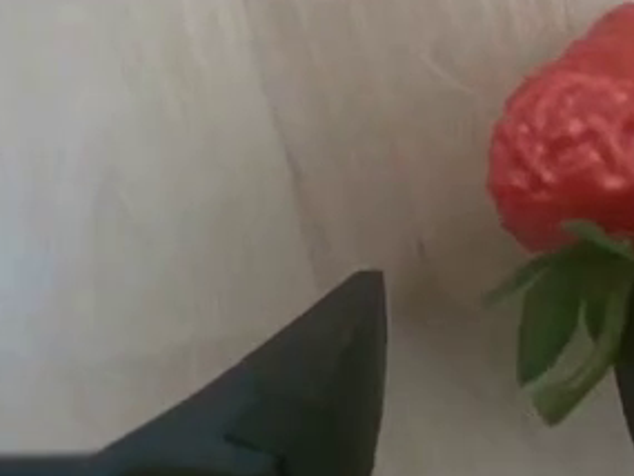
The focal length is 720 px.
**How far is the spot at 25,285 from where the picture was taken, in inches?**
That's 5.0in.

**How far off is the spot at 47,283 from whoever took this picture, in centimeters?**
Estimated at 12.6cm.

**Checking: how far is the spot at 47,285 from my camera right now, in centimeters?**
About 12.6cm.

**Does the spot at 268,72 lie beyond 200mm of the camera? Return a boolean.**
False

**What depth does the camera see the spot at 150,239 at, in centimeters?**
12.0cm.

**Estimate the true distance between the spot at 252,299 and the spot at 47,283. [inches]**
About 1.3in apart.

